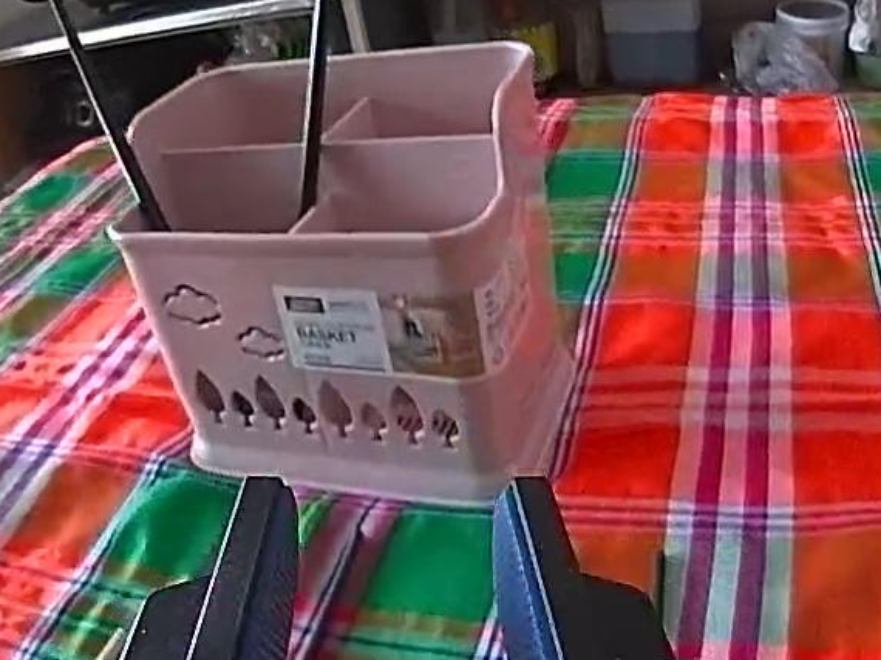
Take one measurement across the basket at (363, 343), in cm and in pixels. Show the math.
Real size: about 13.8 cm
Opposite edges: (326, 125), (359, 491)
Apparent size = sqrt((359 - 326)^2 + (491 - 125)^2) = 367 px
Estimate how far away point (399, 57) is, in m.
0.365
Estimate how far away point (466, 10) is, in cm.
151.8
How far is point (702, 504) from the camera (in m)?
0.307
